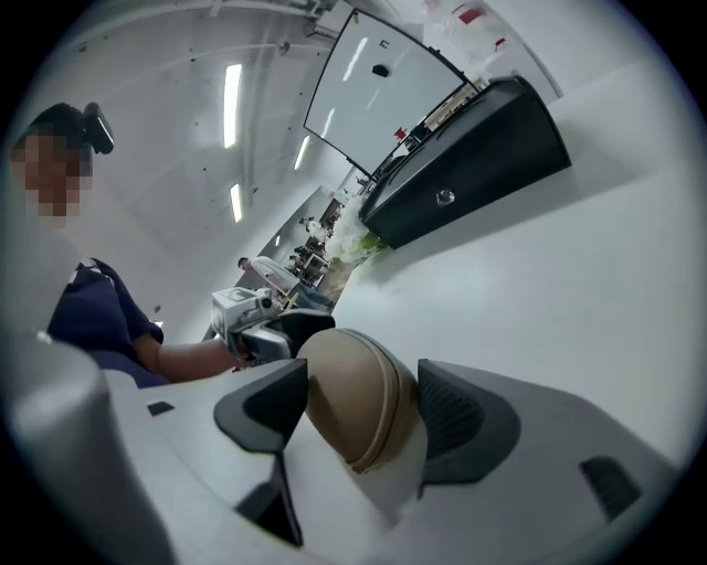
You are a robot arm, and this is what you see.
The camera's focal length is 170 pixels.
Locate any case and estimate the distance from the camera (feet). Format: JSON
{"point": [356, 407], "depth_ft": 0.2}

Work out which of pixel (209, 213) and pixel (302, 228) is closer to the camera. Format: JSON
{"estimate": "pixel (209, 213)"}

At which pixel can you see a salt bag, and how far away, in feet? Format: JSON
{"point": null, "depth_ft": null}

